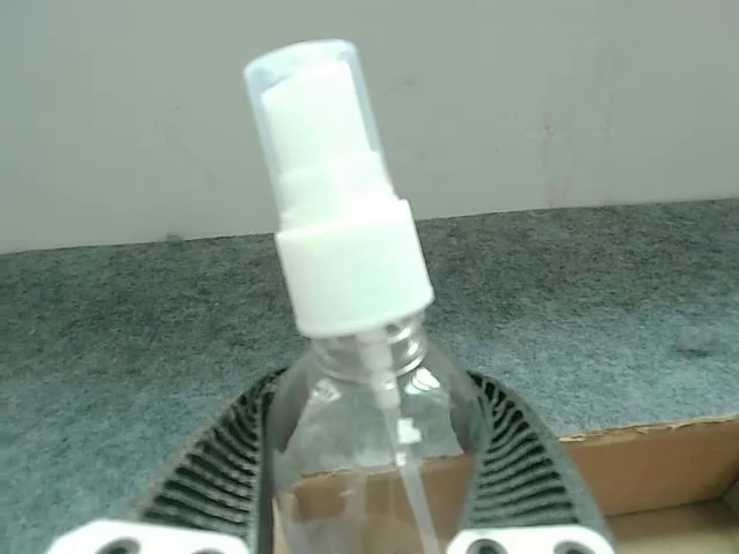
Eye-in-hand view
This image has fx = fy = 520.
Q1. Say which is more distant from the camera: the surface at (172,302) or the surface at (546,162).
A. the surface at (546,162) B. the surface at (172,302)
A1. A

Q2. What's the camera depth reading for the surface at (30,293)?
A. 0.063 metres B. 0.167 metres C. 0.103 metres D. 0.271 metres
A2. D

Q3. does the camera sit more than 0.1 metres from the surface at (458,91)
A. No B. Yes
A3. B

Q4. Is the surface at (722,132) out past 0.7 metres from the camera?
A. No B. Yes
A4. A

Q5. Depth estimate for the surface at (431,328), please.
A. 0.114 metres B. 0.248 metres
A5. B

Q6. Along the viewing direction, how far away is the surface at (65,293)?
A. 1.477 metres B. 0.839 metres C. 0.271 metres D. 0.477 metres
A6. C

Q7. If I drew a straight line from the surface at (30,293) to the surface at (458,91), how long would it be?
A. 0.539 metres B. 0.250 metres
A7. B

